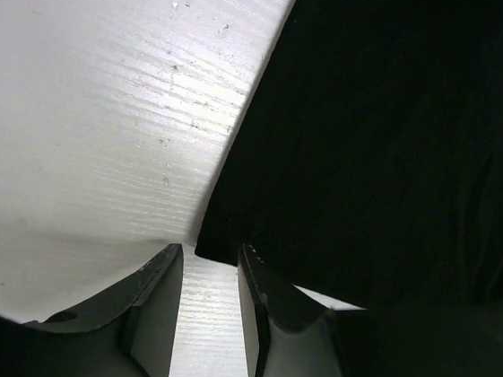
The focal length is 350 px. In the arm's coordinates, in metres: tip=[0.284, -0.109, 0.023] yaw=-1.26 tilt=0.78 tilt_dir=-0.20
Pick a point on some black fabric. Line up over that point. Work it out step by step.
Black fabric: pixel (366, 179)
Spot straight below the gripper: (196, 244)
Gap right in the image: about 0.099 m
Gap up in the image: about 0.024 m
Image right, in the arm's axes = (cos(yaw), sin(yaw)) = (cos(-1.26), sin(-1.26)) = (0.306, -0.952)
Image up, in the arm's axes = (-sin(yaw), cos(yaw)) = (0.952, 0.306)
Move = gap right * image right + gap up * image up = 0.099 * (0.306, -0.952) + 0.024 * (0.952, 0.306) = (0.053, -0.087) m
Goal = tip + move = (0.284, -0.109) + (0.053, -0.087) = (0.337, -0.196) m
Length of the move = sqrt(0.053^2 + (-0.087)^2) = 0.102 m
Lined up to begin with (within 0.02 m)? 0.102 >= 0.02, so no
